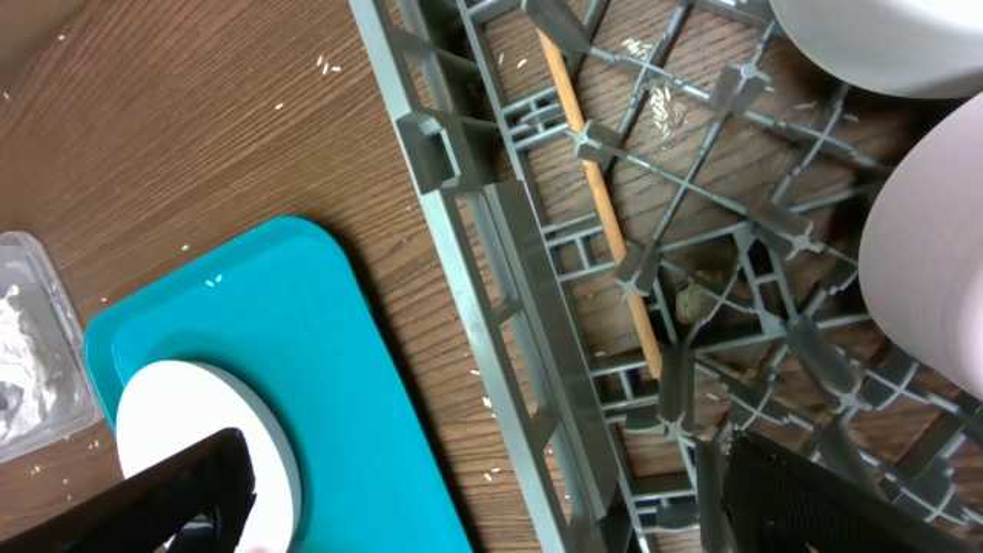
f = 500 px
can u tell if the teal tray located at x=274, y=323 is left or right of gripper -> Left
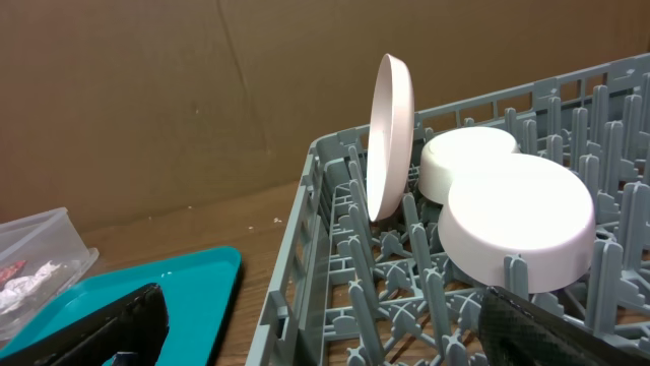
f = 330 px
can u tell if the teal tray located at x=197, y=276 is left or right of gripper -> Left
